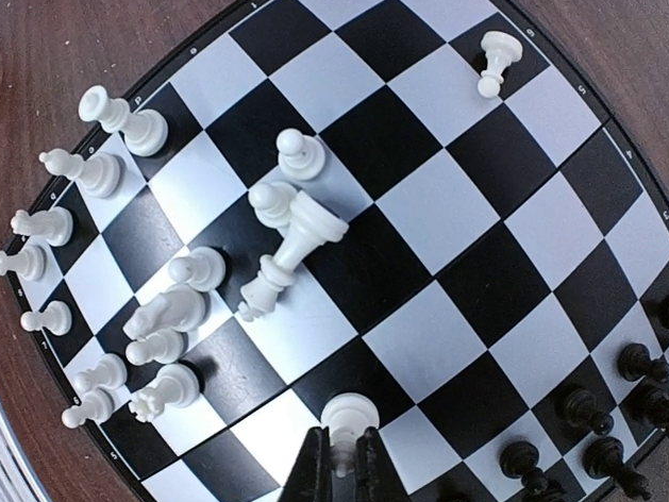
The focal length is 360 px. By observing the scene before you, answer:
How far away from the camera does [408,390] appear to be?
117 millimetres

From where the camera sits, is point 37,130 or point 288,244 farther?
point 37,130

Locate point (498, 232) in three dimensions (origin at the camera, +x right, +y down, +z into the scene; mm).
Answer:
(56, -6, 116)

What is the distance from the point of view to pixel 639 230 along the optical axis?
0.109 meters

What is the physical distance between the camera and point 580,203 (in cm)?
11.3

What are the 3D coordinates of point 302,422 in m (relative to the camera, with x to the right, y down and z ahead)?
(-0.012, 0.062, 0.121)

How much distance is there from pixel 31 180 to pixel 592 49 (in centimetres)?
31.2

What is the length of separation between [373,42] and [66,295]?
170 millimetres

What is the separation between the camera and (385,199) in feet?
0.393

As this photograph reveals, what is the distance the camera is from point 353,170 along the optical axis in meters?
0.121

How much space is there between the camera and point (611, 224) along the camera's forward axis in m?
0.111

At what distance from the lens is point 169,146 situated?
129 millimetres

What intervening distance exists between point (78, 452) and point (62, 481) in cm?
3.9

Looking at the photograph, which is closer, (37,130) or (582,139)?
(582,139)

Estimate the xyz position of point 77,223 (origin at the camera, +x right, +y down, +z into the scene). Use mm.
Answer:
(-115, -12, 133)

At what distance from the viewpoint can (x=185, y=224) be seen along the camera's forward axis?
12.7 cm

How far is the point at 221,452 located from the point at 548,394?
5.04 inches

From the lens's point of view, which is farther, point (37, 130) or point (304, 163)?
point (37, 130)

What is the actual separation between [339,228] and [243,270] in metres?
0.040

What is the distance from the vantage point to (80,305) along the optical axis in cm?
13.2

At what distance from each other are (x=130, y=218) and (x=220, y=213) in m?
0.042
